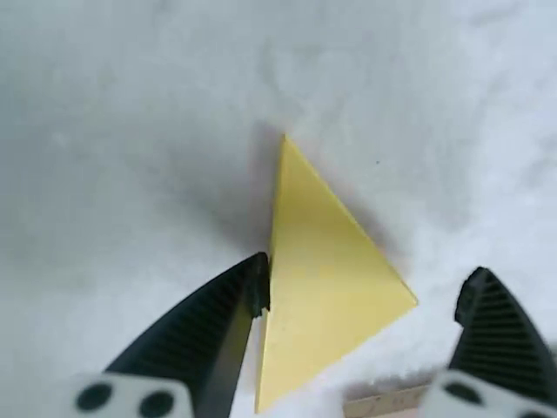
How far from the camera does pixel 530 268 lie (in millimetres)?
146

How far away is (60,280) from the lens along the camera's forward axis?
0.127 meters

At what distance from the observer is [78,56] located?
0.108 metres

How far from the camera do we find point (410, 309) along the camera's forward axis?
0.137m

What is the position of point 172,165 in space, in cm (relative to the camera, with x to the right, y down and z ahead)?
(-3.5, -1.4, 12.0)

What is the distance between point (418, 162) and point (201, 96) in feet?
0.234

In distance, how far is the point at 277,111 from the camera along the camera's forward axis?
0.119 m

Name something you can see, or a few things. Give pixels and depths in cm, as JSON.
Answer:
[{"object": "yellow triangle", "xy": [314, 261], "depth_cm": 12.7}, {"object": "table", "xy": [130, 104], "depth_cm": 11.3}]

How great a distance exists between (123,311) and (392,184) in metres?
0.100

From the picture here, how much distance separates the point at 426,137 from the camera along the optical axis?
0.415 feet

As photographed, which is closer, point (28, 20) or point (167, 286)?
point (28, 20)

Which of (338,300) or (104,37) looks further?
(338,300)

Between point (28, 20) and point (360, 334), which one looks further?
point (360, 334)

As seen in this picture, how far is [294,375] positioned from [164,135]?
94 mm

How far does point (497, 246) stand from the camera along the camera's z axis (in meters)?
0.141

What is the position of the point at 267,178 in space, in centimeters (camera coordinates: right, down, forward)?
(-0.6, -1.0, 12.4)

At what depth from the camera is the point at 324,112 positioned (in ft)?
0.395

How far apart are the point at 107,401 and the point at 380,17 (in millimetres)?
117
